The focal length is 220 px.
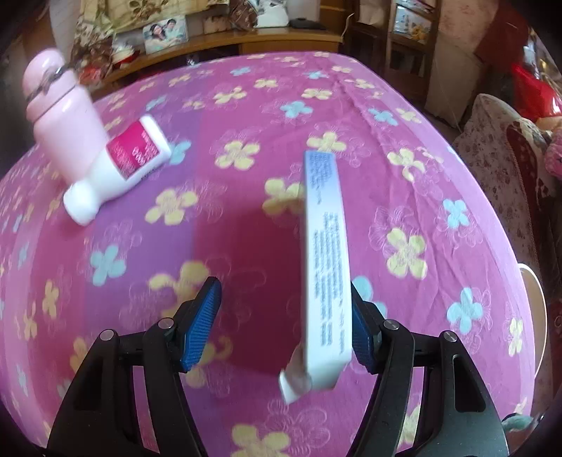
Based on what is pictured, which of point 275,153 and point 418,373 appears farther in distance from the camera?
point 275,153

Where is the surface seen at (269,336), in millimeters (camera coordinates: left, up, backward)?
(5, -59, -109)

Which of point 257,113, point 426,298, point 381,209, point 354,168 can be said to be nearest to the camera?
point 426,298

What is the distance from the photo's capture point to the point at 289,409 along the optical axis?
0.087 metres

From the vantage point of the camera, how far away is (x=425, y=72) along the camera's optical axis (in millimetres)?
778

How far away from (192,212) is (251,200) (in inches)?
1.76

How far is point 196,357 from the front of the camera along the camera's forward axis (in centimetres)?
7.2

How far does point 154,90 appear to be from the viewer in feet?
0.952

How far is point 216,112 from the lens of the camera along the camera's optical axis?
0.222m

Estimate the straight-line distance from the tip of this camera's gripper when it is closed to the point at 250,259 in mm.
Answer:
24

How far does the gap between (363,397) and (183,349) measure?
0.099 m

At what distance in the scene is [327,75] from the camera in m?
0.288

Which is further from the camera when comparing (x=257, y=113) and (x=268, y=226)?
(x=257, y=113)

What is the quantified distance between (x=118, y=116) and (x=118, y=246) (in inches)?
10.91

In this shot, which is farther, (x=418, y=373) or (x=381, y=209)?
(x=381, y=209)

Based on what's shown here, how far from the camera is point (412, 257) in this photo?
13.1cm

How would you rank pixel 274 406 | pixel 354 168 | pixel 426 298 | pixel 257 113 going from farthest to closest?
1. pixel 257 113
2. pixel 354 168
3. pixel 426 298
4. pixel 274 406

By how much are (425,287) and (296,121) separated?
0.637ft

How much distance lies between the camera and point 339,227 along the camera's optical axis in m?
0.090

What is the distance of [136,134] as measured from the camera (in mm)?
133

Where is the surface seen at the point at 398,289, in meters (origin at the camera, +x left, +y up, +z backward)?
(-0.077, -0.038, -0.120)

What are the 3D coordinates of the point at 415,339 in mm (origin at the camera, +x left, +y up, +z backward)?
(-55, -44, -67)

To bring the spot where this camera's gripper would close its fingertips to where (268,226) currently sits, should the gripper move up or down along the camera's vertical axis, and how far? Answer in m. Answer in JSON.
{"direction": "up", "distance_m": 0.037}

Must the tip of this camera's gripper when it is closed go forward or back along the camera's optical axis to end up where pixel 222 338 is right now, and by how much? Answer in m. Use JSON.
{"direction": "back", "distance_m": 0.023}

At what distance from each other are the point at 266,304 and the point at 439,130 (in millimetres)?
1497

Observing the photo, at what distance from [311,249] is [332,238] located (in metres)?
0.011

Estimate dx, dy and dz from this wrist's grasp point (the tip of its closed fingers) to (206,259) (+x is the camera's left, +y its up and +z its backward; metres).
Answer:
(0.045, 0.016, -0.001)
